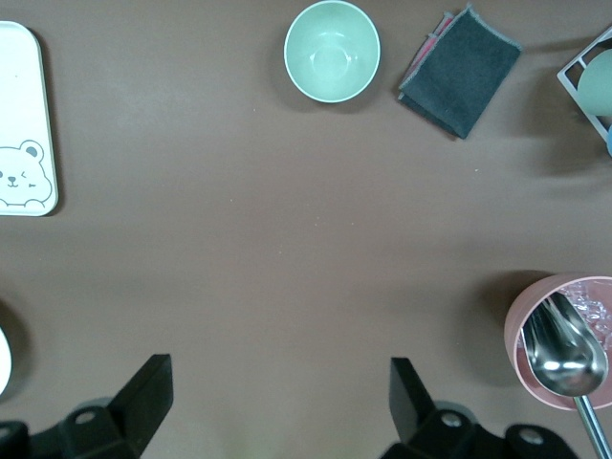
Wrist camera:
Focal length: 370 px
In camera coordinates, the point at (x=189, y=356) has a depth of 0.600 m.
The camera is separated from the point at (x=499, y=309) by 0.572 m.
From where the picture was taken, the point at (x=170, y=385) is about 0.153 m away.
